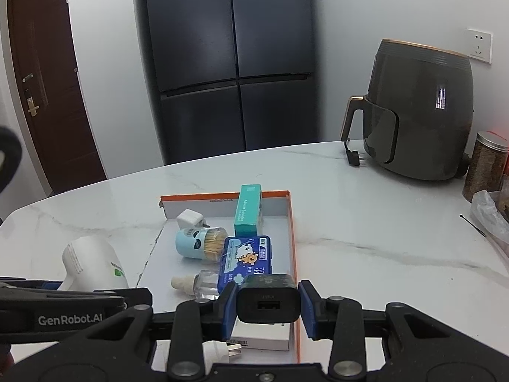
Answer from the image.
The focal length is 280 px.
To blur out the grey air fryer at (416, 107) for privacy, which half of the image should I blur, right or left?
Answer:
right
Suppose the robot's fingers can barely span the teal box at (247, 223). Would they span the grey air fryer at (416, 107)?
Answer:
no
Is it a mistake to try to cover the grey air fryer at (416, 107) with a cloth cut exactly to the outline of the teal box at (247, 223)?
Answer:
yes
